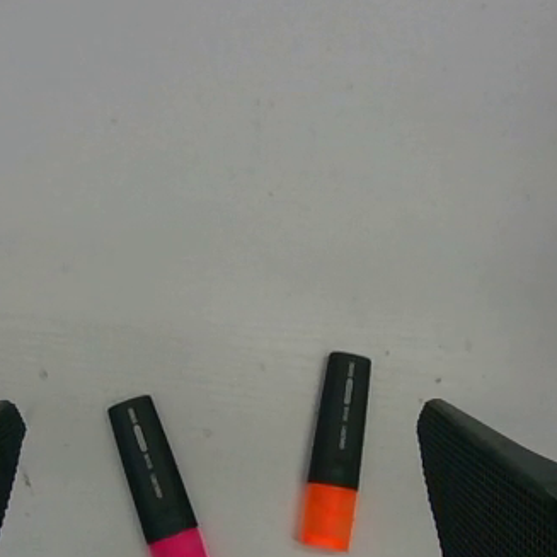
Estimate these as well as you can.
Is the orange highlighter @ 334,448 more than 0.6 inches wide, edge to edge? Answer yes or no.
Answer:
Yes.
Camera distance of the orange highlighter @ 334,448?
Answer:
That's 35.0 centimetres.
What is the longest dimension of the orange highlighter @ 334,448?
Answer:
10.4 centimetres end to end.
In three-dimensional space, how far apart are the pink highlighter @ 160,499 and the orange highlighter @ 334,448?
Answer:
About 9.4 centimetres.
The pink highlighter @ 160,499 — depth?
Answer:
Maybe 33.4 centimetres.
